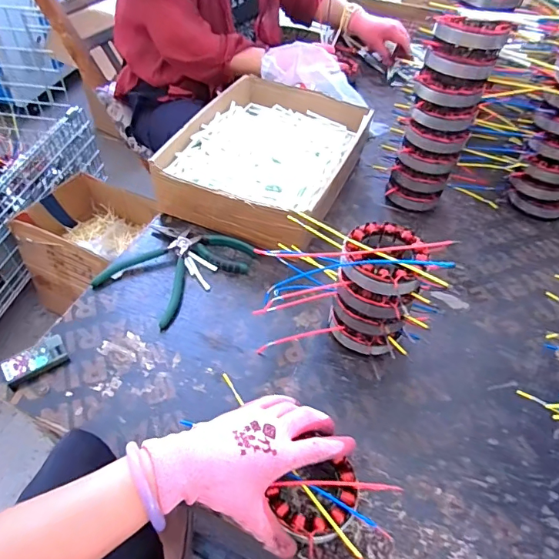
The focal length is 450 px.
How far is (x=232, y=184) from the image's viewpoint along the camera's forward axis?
61.2 cm

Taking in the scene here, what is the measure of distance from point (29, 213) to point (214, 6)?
25.01 inches

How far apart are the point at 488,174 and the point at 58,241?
0.869 m

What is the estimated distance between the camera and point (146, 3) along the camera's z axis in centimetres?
81.1

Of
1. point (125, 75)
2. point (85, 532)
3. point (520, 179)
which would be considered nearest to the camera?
point (85, 532)

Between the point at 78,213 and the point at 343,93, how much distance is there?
31.27 inches

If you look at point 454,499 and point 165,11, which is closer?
point 454,499

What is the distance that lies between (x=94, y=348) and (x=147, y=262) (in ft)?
0.459

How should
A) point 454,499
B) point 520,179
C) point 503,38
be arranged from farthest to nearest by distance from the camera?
point 520,179
point 503,38
point 454,499

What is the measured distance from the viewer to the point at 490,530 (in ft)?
1.376

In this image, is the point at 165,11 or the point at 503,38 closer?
the point at 503,38

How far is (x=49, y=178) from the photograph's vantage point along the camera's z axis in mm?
1165

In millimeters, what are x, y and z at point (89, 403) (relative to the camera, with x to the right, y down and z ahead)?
(-204, 131, 464)

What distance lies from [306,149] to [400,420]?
0.449 metres

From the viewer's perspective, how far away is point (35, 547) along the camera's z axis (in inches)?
11.54

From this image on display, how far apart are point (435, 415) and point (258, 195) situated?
340mm

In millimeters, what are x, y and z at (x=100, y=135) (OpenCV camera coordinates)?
(-774, -622, 1852)

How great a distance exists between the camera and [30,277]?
3.671ft

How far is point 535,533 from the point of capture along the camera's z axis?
422 mm

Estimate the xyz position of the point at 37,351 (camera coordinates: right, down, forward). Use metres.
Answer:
(-0.274, 0.081, 0.484)

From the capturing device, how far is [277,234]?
0.602m

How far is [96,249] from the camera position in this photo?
102.9 centimetres

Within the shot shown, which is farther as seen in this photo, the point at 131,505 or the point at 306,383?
the point at 306,383
